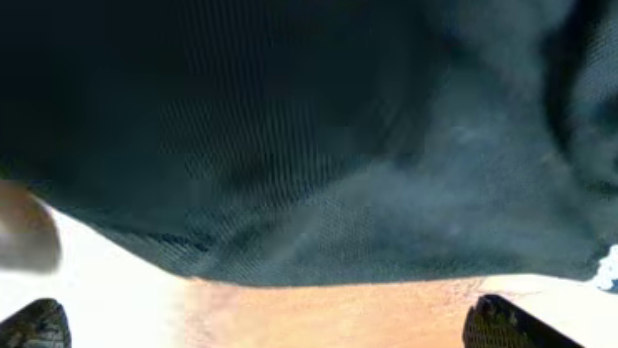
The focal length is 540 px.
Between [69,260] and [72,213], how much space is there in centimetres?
1.2

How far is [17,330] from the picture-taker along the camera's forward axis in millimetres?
77

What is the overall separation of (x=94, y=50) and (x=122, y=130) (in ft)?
0.044

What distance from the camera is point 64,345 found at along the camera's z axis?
95 mm

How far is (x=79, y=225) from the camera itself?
9.8 centimetres

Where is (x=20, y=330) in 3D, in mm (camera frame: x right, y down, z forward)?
(-42, 23, 77)

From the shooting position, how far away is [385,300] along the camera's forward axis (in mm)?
159

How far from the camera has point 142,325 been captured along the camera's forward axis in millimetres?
119

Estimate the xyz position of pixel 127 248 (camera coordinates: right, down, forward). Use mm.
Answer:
(-35, 14, 102)

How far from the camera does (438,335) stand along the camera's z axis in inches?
7.30

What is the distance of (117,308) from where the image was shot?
4.44 inches

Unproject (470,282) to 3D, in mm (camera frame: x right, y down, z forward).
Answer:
(50, 33, 174)

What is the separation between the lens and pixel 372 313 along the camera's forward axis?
159 millimetres

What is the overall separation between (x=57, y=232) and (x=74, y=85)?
0.031 meters

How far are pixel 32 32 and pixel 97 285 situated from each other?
5.4 cm

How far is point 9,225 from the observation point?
91mm
